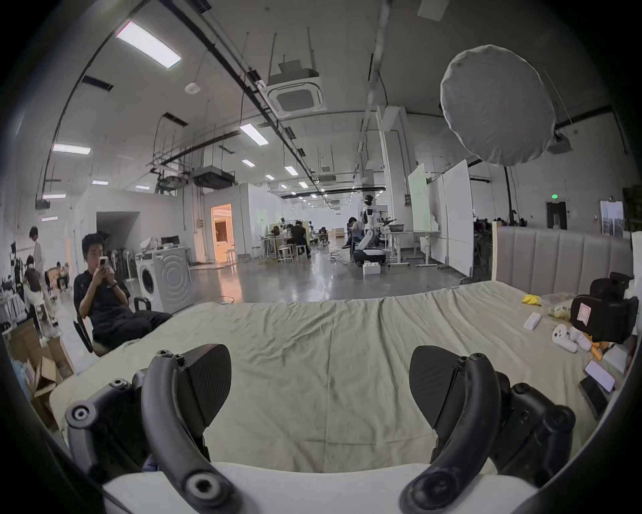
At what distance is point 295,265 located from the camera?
5.107 m

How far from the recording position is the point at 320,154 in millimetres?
7294

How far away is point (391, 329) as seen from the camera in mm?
644

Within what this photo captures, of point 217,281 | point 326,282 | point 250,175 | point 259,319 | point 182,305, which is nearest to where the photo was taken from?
point 259,319

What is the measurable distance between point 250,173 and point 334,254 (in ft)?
16.528

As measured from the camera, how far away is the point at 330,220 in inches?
283.79

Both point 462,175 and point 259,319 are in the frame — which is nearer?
point 259,319

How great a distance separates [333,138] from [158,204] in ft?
23.417

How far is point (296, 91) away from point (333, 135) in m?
4.427

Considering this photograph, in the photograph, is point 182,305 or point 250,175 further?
point 250,175

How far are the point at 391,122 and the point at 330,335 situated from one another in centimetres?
504.3

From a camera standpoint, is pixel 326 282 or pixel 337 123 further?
pixel 337 123

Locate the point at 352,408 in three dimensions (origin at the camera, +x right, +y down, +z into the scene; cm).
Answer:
(6.8, 32.8, 32.5)

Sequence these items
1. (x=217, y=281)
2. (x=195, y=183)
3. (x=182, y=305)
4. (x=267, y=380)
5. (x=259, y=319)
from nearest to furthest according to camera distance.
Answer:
(x=267, y=380), (x=259, y=319), (x=182, y=305), (x=217, y=281), (x=195, y=183)

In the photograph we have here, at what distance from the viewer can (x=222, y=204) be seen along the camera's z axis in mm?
6772

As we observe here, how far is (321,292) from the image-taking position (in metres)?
2.856

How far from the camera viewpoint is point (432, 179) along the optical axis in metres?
3.460

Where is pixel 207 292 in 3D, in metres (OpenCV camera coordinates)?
(-2.167, 0.670, 3.172)

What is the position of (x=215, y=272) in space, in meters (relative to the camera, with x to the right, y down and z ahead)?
(-3.090, 0.430, 4.986)

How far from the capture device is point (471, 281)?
7.286ft

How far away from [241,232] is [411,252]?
593.9cm

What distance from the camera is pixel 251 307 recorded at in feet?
3.240

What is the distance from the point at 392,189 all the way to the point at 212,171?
605.8cm
